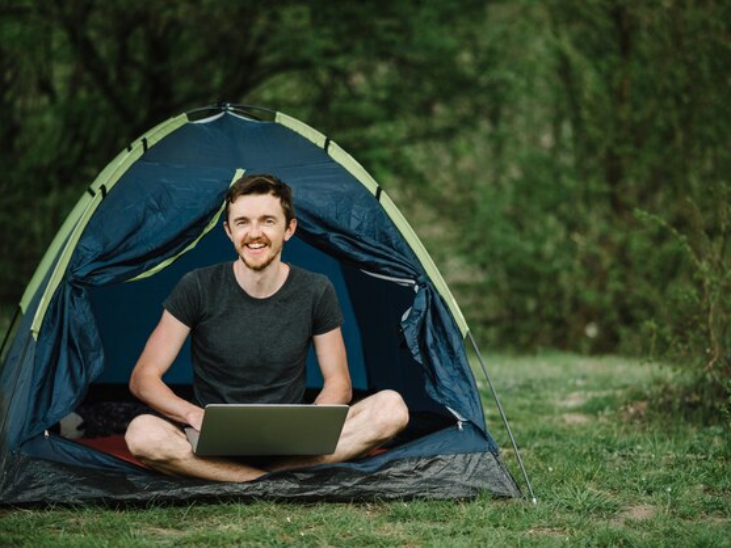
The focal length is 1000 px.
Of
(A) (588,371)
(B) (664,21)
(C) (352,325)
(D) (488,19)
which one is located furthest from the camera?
(D) (488,19)

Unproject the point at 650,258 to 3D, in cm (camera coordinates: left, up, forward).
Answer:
(-288, 15, 1013)

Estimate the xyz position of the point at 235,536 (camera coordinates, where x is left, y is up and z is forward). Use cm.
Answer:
(45, -91, 344)

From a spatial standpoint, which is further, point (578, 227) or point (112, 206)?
point (578, 227)

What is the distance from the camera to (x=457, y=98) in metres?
11.4

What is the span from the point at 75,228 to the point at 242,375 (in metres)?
0.96

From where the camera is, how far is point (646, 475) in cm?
435

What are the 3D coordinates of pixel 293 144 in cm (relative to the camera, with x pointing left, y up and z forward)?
(35, 62, 479)

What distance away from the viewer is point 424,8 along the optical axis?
1045 cm

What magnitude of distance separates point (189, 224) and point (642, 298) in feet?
22.7

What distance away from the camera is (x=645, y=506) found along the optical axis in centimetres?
397

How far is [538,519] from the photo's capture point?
374 cm

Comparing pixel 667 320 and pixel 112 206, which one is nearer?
pixel 112 206

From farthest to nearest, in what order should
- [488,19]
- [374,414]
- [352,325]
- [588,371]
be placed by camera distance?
[488,19]
[588,371]
[352,325]
[374,414]

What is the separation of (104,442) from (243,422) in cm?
120

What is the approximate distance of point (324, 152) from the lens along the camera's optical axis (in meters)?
4.80

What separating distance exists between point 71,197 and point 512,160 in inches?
188

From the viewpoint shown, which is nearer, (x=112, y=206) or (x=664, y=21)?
(x=112, y=206)

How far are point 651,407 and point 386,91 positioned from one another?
20.0 feet

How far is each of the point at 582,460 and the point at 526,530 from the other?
108 cm

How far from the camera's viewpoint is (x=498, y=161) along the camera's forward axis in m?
11.4

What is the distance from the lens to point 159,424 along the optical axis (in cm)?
390

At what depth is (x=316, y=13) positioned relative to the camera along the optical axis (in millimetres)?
10259
